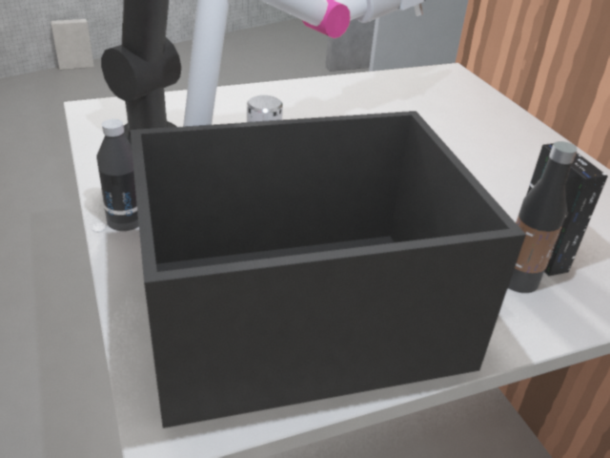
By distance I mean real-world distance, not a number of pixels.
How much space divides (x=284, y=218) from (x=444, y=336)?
1.031 feet

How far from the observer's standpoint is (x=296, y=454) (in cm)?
152.8

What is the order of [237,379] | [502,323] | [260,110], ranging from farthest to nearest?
[260,110] → [502,323] → [237,379]

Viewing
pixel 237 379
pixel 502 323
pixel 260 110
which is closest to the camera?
pixel 237 379

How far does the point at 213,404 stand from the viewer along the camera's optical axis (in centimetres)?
70.1

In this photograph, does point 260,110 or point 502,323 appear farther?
point 260,110

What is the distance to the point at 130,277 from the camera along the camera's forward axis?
2.965ft

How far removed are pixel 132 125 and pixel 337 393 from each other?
2.149 ft

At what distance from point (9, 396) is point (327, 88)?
3.712 feet

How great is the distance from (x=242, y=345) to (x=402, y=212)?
396mm

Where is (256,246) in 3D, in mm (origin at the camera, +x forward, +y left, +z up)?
(956, 74, -27)

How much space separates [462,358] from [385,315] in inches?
5.99

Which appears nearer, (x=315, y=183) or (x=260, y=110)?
(x=315, y=183)

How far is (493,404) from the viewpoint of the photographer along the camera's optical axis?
66.40 inches

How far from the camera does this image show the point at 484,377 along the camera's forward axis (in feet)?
2.600

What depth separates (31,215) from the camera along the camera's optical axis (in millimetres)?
2242

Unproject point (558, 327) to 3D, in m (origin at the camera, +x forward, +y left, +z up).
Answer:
(0.872, -0.354, -0.138)

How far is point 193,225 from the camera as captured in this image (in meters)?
0.902

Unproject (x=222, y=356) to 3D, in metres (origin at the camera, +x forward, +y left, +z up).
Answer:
(0.659, 0.087, -0.135)

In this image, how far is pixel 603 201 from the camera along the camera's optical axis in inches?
45.01

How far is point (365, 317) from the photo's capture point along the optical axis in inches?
26.81

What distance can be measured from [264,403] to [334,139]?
0.372 meters
